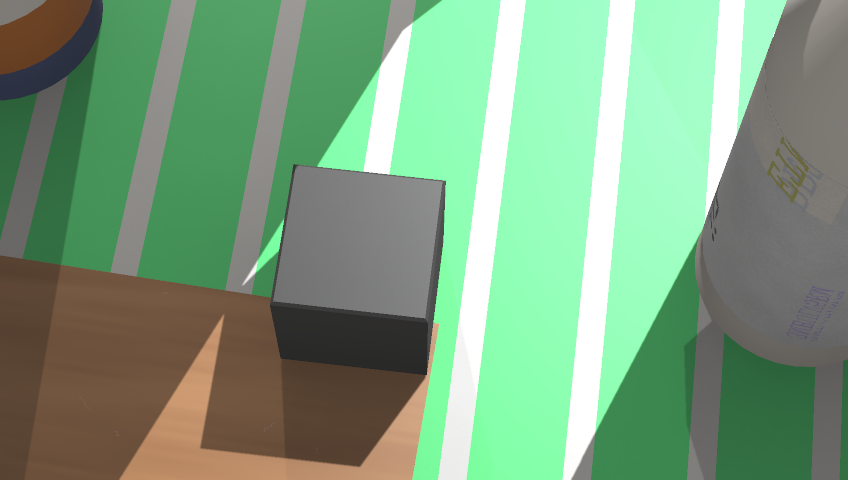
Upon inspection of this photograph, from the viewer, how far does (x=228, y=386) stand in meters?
0.474

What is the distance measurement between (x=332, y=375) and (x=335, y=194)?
55mm

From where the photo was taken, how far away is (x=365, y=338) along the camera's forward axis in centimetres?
45.4

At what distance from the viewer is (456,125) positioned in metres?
0.509

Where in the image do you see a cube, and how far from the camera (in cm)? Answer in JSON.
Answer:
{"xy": [359, 269], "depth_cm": 44.4}

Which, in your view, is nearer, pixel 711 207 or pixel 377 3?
pixel 711 207

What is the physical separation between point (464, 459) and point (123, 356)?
100 millimetres

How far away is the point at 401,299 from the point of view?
0.440m

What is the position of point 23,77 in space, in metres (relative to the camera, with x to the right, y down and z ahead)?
(-0.118, -0.048, 0.503)

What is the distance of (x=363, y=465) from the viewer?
1.525ft

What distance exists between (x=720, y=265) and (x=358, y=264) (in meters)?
0.098

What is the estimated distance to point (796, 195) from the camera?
15.64 inches

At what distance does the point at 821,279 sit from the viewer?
1.390 feet

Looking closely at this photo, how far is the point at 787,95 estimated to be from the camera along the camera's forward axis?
0.377 m

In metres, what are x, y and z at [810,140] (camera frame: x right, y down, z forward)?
(0.085, -0.022, 0.377)

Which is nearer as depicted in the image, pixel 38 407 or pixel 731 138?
pixel 38 407

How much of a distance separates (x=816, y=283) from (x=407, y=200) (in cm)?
10.8

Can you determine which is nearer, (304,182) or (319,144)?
(304,182)
